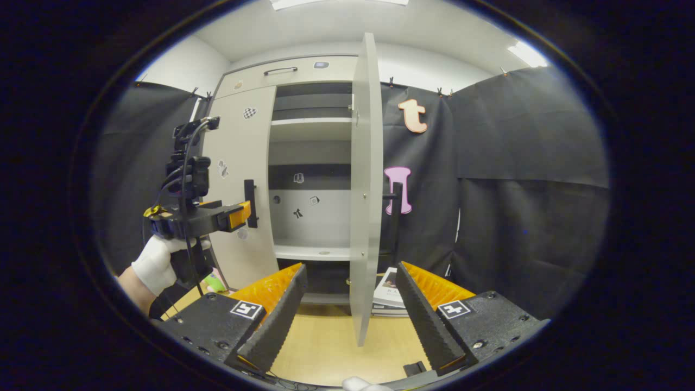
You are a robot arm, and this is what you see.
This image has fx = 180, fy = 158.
which one is more distant the spot at pixel (480, 160) or the spot at pixel (254, 89)

Looks like the spot at pixel (480, 160).

From the camera's point of view, is the spot at pixel (289, 293) or the spot at pixel (373, 262) farther away?

The more distant is the spot at pixel (373, 262).

Need depth of the spot at pixel (397, 143) from the camera. Roughly is fine.

38 in, roughly.

Please tell me the depth of the spot at pixel (386, 323) as seen from the camera. Roughly is fine.

I'd estimate 21 in.

Quick one: depth of the spot at pixel (327, 112)? Roughly is fine.

Roughly 26 in.

